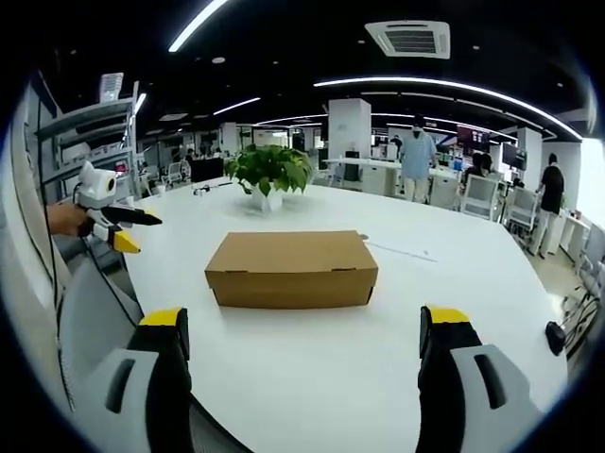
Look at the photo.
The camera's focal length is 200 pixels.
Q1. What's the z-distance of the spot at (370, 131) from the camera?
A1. About 5.276 m from the camera.

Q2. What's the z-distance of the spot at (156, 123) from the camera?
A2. About 4.484 m from the camera.

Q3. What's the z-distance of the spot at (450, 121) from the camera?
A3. About 4.156 m from the camera.

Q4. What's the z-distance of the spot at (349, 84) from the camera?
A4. About 3.879 m from the camera.

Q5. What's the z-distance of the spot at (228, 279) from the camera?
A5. About 0.313 m from the camera.

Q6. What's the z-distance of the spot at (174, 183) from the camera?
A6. About 4.314 m from the camera.

